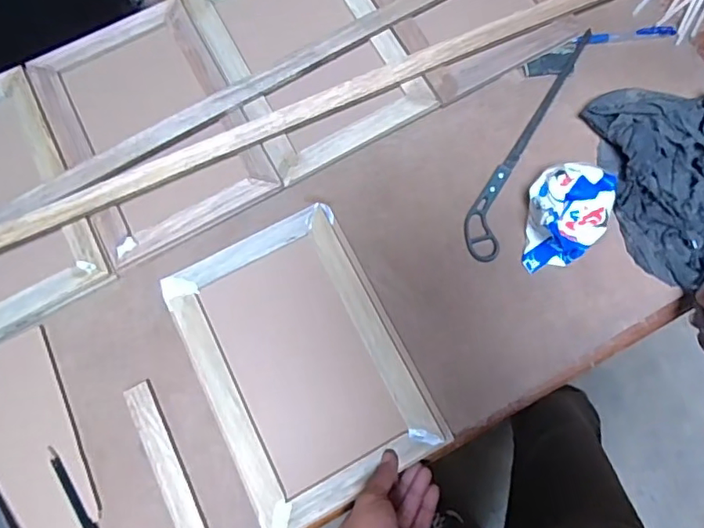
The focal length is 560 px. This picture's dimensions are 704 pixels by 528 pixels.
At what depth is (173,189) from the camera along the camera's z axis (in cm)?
66.0

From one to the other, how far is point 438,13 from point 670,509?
118.3 cm

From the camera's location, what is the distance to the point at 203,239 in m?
0.66

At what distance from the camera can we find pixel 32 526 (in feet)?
1.98

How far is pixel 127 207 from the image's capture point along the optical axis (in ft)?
2.19

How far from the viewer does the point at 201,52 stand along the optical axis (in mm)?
716

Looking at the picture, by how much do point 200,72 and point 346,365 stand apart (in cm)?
40.3

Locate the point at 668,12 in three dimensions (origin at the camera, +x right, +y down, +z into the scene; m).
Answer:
(0.413, -0.329, 0.674)

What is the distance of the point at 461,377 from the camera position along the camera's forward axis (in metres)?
0.61

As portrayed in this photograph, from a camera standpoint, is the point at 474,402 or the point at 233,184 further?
the point at 233,184

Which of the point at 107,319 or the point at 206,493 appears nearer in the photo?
the point at 206,493

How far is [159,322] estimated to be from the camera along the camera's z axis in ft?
2.14

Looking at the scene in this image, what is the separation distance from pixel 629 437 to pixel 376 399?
88.4 cm

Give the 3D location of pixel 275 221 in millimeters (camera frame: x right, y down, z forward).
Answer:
(-87, -51, 670)

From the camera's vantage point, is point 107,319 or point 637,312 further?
point 107,319

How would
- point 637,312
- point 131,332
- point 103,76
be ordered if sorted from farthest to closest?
point 103,76
point 131,332
point 637,312

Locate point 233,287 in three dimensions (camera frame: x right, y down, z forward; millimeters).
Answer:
(-131, 26, 658)

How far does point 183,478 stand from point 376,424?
21.0cm

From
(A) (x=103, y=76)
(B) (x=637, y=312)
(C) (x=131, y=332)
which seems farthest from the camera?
(A) (x=103, y=76)

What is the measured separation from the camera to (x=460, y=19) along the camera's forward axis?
681mm

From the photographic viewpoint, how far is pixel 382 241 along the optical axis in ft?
2.12

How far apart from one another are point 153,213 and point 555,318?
0.47m

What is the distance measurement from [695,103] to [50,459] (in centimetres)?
78.8
